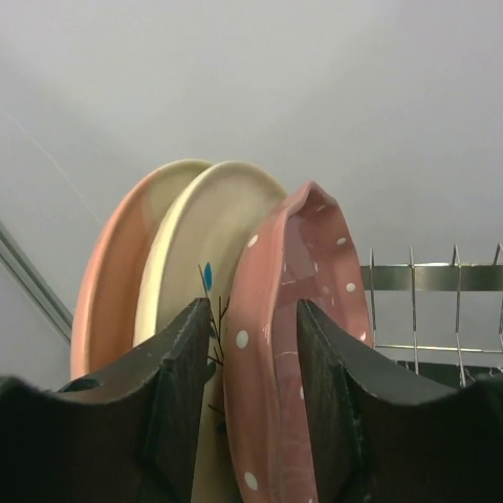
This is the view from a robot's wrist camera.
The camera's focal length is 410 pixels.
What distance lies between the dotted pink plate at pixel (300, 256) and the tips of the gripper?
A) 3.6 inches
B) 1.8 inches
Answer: A)
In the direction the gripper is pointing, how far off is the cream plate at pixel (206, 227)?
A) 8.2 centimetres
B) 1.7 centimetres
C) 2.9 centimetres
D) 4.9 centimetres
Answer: D)
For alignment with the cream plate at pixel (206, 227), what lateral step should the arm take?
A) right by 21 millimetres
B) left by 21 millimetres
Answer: B)
